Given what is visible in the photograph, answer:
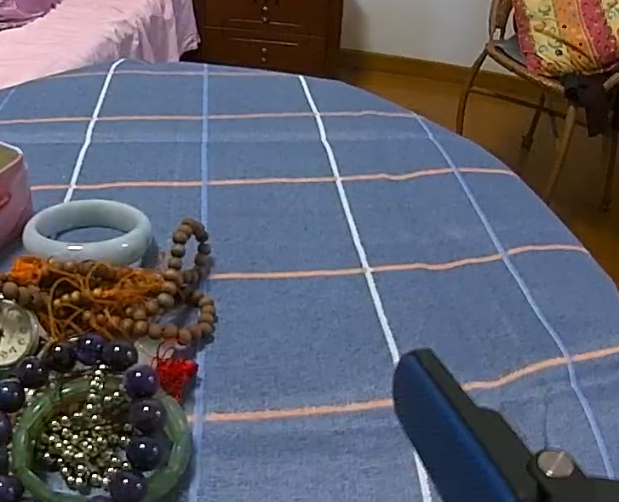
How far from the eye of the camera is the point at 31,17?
108.0 centimetres

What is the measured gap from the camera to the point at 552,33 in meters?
1.252

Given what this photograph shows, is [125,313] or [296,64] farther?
[296,64]

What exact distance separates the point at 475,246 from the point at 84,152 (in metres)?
0.279

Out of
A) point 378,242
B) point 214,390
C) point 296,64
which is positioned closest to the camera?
point 214,390

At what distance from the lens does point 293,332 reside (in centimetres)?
25.5

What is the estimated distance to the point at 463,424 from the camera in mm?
88

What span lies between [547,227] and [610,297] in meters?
0.071

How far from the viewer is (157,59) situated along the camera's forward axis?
4.353ft

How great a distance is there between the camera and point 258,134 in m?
0.392

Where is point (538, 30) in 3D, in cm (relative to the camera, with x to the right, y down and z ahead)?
(67.8, -57.8, 127.4)

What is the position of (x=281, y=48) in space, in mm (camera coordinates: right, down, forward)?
(-76, -695, 1720)

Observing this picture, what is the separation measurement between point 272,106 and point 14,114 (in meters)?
0.222

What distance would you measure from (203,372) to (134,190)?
0.499 feet

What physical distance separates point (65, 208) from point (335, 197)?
172 mm

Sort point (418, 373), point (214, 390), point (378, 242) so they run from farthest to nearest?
point (378, 242) → point (214, 390) → point (418, 373)

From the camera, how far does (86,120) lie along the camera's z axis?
0.381 meters

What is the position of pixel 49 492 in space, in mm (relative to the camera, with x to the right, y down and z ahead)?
(-85, 88, 153)

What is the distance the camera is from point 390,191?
35.3cm

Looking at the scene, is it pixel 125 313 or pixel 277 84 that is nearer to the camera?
pixel 125 313

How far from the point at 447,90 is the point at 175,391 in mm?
2114

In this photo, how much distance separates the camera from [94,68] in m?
0.455

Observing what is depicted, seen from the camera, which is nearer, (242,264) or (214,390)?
(214,390)
